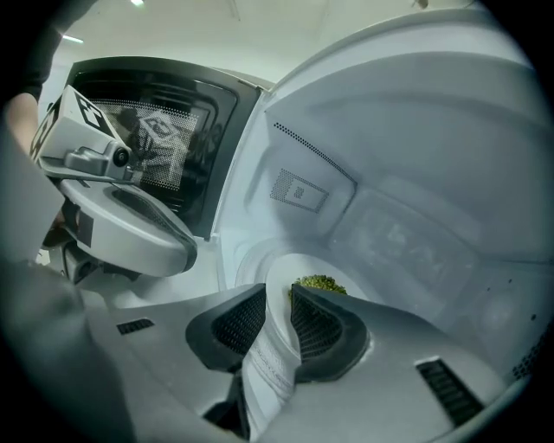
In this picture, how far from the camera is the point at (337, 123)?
about 9.9 cm
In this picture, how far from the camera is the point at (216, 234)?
about 20.3 cm
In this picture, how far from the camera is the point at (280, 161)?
about 19.4 cm
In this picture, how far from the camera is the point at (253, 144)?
about 15.3 cm
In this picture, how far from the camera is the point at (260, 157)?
about 16.5 cm
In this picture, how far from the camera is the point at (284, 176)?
about 21.9 cm
